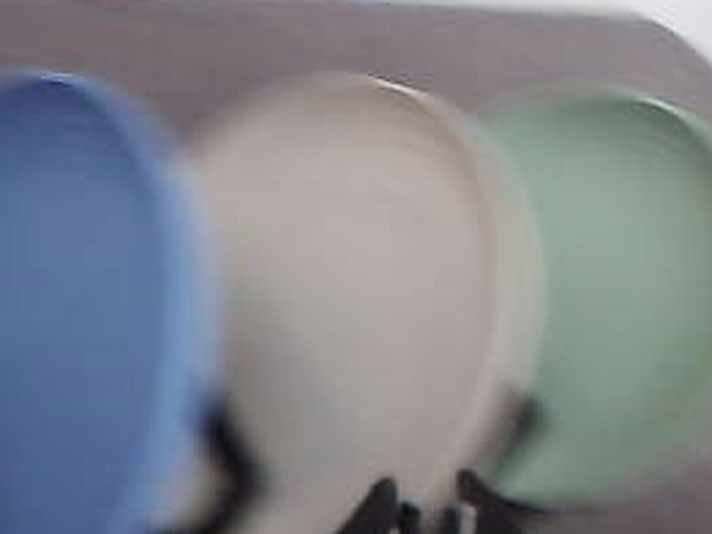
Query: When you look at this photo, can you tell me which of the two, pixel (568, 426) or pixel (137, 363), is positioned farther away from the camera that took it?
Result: pixel (568, 426)
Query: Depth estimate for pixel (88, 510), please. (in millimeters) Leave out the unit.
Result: 382
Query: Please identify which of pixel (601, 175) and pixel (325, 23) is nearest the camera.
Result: pixel (601, 175)
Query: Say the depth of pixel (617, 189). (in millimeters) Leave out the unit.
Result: 598
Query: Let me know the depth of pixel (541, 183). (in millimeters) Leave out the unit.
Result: 618
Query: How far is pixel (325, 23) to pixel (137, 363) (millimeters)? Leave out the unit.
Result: 609
